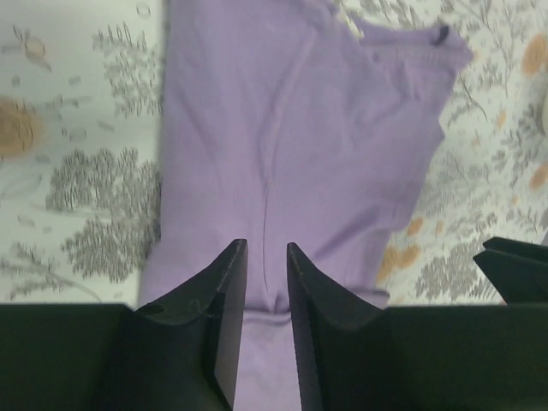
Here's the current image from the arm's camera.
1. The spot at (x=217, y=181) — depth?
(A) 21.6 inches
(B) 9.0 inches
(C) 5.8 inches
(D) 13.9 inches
(B) 9.0 inches
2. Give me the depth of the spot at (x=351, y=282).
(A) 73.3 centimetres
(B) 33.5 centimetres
(B) 33.5 centimetres
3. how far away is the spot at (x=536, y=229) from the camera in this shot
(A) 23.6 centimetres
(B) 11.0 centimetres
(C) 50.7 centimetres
(C) 50.7 centimetres
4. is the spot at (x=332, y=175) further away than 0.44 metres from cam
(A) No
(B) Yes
(A) No
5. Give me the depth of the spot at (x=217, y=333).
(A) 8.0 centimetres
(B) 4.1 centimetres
(A) 8.0 centimetres
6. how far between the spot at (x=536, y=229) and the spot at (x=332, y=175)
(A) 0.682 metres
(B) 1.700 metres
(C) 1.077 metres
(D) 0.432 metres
(D) 0.432 metres
